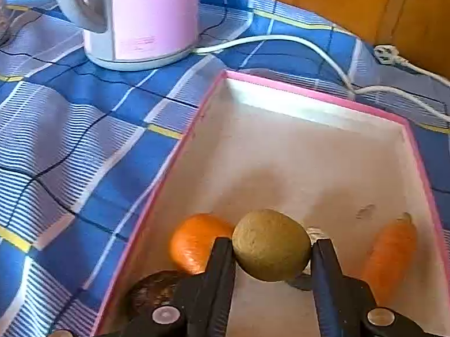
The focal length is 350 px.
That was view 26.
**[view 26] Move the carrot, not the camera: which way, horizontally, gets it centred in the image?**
left

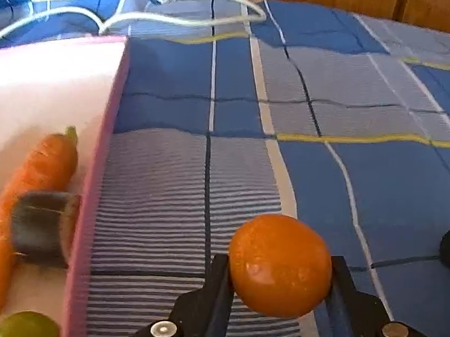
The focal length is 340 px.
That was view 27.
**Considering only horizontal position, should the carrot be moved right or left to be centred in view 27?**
right

